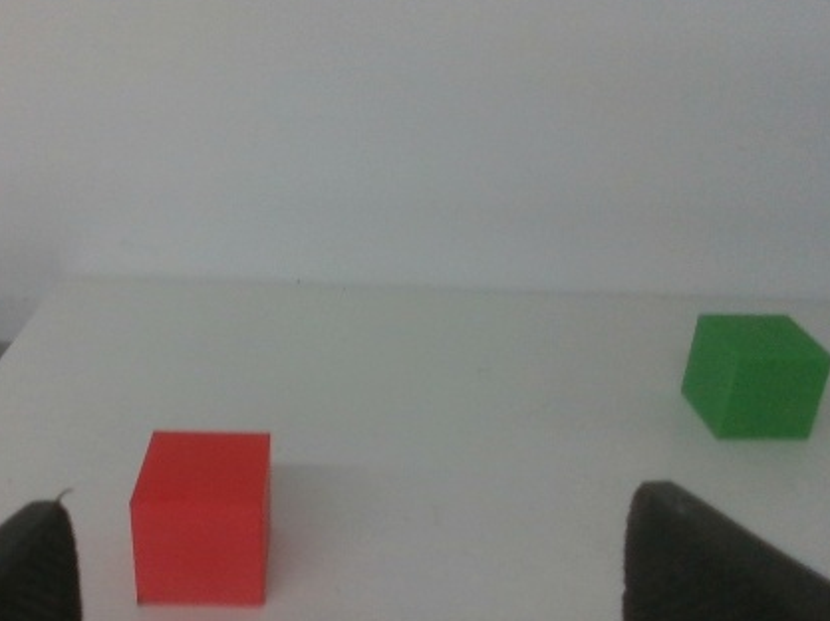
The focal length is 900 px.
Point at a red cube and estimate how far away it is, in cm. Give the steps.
Pixel: (199, 496)
Edges: (200, 433), (200, 602)
Size in the image = 602 − 433 = 169 px
Actual size ≈ 6.7 cm
Depth = focal length × actual size / size in the image = 900 × 6.7 / 169 = 35.7 cm
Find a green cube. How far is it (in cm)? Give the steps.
Pixel: (755, 373)
Edges: (754, 436), (759, 316)
Size in the image = √((759 − 754)² + (436 − 316)²) = 120 px
Actual size ≈ 6.7 cm
Depth = focal length × actual size / size in the image = 900 × 6.7 / 120 = 50.2 cm
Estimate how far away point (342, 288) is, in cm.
64.0
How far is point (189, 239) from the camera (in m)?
0.650
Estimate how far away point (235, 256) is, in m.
0.656
